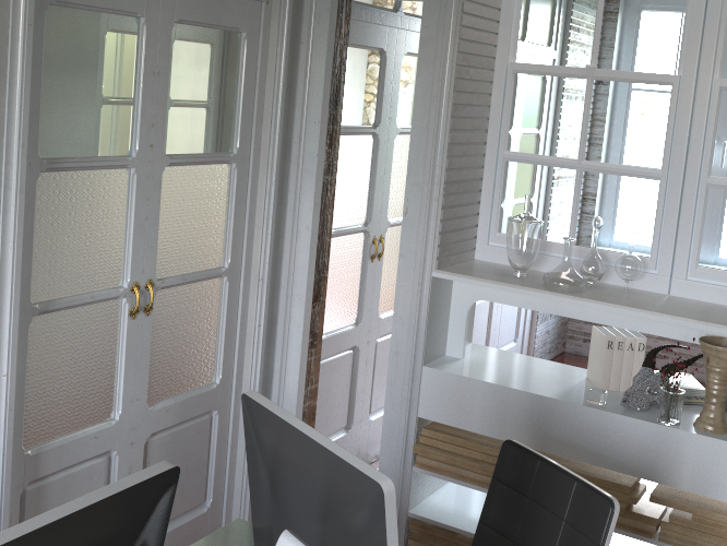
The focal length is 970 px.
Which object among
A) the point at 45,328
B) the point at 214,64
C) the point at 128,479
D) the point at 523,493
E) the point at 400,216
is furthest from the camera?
the point at 400,216

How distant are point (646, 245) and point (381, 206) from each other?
55.4 inches

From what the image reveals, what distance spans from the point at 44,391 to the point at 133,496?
151 centimetres

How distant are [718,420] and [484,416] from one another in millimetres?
770

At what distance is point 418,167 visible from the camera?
337 cm

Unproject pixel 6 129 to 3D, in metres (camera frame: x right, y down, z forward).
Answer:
(-0.92, -0.37, 2.49)

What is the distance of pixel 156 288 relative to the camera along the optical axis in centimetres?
319

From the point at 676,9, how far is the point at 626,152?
51 cm

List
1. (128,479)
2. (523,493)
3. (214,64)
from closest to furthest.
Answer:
1. (128,479)
2. (523,493)
3. (214,64)

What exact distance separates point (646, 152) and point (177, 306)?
67.0 inches

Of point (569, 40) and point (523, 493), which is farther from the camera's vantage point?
point (569, 40)

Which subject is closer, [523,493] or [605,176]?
[523,493]

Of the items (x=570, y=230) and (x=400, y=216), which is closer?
(x=570, y=230)

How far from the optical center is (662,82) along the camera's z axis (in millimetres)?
3239

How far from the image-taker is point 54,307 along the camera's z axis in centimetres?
282

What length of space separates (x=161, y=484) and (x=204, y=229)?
192cm

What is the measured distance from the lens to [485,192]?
11.9 ft

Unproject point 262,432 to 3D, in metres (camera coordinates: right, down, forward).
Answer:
(-0.19, 0.30, 1.86)

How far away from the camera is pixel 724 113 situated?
3.17 metres

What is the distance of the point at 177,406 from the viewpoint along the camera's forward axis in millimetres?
3400

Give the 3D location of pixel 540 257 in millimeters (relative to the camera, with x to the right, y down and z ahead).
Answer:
(650, -59, 3536)

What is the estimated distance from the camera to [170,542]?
138 inches

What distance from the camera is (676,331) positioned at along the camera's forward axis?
3.19 meters
